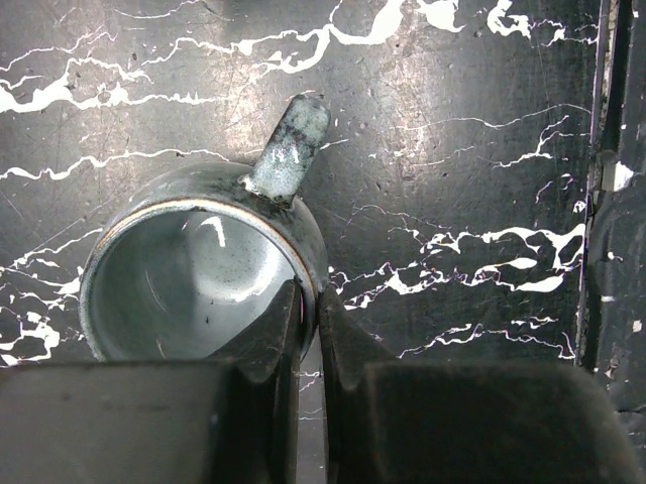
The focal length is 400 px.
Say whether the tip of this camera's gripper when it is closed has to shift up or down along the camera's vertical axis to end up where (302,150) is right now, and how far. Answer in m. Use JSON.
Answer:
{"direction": "up", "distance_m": 0.050}

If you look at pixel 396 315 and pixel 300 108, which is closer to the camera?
pixel 300 108

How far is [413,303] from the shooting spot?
0.229m

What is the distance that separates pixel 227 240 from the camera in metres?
0.179

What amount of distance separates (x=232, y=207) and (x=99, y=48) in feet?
0.443

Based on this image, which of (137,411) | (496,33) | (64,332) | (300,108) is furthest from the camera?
(64,332)

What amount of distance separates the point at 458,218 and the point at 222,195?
14.0 centimetres

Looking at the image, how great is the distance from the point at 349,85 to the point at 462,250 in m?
0.109

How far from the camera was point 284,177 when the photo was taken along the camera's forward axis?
135mm

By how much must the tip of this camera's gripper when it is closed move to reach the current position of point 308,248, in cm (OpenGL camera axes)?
(-0.1, 1.8, 0.8)

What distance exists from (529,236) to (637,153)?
71 millimetres

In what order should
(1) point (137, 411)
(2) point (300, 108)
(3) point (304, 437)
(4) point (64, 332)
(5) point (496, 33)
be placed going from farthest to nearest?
(3) point (304, 437) > (4) point (64, 332) > (5) point (496, 33) > (2) point (300, 108) > (1) point (137, 411)

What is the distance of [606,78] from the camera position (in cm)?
20.1

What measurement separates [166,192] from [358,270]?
0.123 metres

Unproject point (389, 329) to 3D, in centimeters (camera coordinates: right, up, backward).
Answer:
(4.3, -5.0, -23.3)

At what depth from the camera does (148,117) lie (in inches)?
7.92

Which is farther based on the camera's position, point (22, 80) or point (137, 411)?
point (22, 80)

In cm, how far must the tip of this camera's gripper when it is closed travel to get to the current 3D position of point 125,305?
7.1

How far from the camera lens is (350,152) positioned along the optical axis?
207 millimetres

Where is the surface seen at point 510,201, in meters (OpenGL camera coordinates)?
(0.107, 0.024, -0.215)

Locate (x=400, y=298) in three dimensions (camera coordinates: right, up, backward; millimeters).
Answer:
(49, -31, -228)

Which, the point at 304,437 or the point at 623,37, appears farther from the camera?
the point at 304,437

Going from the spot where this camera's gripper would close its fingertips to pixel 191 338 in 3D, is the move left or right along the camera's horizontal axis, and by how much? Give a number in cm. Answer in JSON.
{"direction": "left", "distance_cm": 5.2}

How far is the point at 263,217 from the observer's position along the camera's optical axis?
0.128m

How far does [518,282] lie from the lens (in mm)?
227

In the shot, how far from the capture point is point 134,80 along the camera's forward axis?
0.645 ft

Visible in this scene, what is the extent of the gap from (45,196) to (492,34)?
9.68 inches
